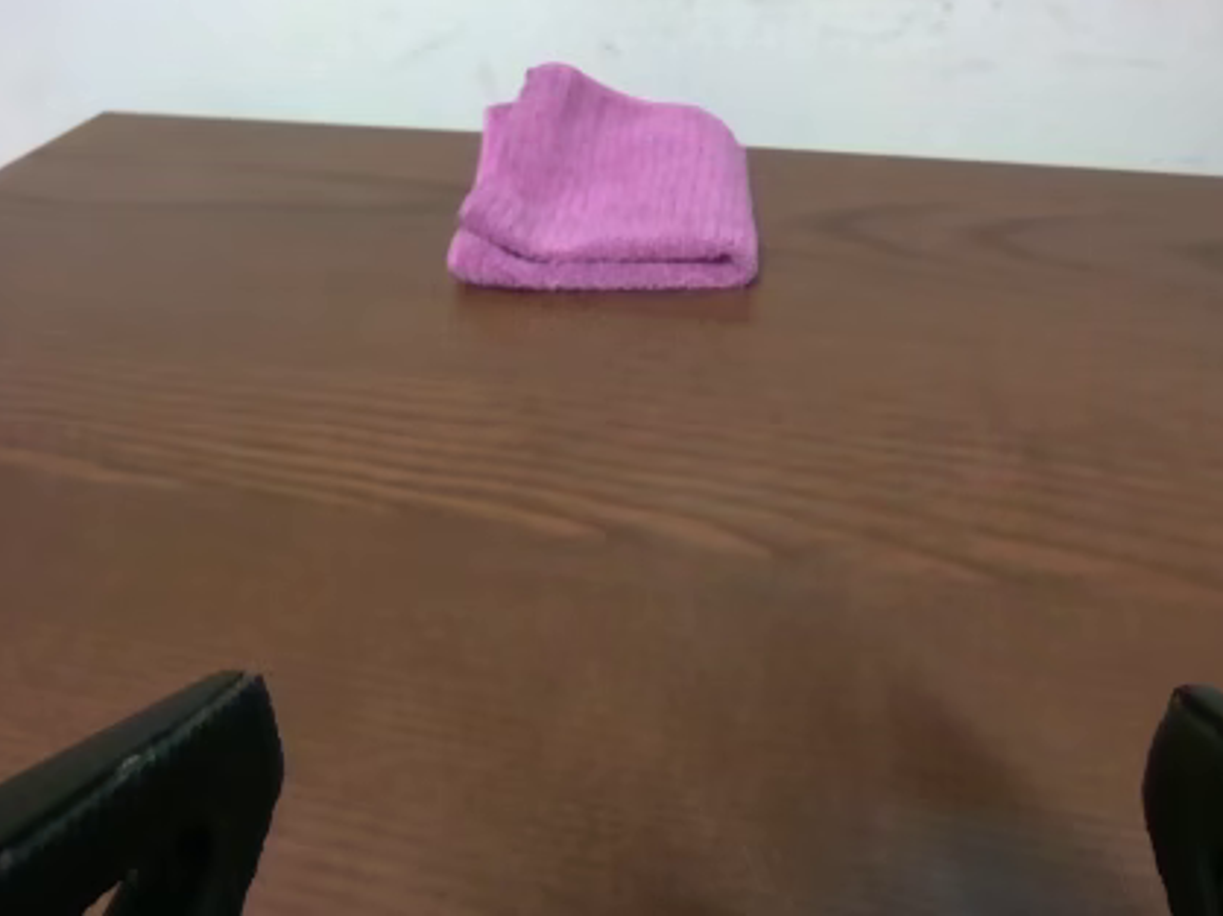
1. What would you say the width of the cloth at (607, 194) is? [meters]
0.143 meters
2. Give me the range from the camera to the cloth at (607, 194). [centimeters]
49.4 centimeters
